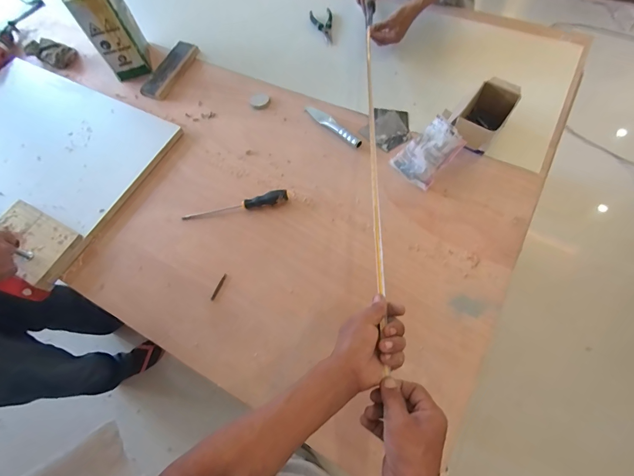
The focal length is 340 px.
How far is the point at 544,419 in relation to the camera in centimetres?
144.4

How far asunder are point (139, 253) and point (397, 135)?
0.67 meters

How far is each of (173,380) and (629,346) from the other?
1859 millimetres

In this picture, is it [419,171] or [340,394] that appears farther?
[419,171]

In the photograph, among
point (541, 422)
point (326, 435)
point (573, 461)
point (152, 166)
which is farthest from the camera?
point (541, 422)

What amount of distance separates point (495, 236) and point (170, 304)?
0.68m

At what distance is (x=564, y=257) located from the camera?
5.603 ft

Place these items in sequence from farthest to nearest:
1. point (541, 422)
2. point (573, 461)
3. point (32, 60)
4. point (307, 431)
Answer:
1. point (541, 422)
2. point (573, 461)
3. point (32, 60)
4. point (307, 431)

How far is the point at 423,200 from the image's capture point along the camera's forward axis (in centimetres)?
74.4

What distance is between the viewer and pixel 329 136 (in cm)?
85.1

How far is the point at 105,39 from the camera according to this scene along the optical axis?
89.2cm

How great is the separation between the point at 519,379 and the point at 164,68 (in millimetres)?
1920

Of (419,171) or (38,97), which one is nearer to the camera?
(419,171)

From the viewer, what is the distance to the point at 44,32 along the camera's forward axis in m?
1.18

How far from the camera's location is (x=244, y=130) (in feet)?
2.90

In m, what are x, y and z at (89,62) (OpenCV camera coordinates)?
(-0.706, -0.547, 1.047)

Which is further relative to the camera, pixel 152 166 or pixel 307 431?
pixel 152 166

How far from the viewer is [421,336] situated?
0.63 m

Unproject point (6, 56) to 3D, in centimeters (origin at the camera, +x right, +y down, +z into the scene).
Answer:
(-99.6, -58.0, 107.9)

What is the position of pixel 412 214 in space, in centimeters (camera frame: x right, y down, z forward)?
(20.8, -5.1, 73.3)

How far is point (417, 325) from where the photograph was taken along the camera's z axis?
2.107ft

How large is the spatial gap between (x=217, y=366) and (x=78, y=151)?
68.2 centimetres

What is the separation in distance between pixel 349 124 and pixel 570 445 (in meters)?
1.53
